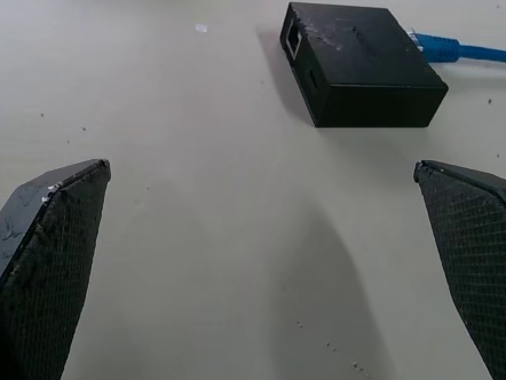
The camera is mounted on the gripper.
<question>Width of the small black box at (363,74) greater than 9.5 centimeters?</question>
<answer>No.</answer>
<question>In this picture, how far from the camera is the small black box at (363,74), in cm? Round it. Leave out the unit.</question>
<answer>15</answer>
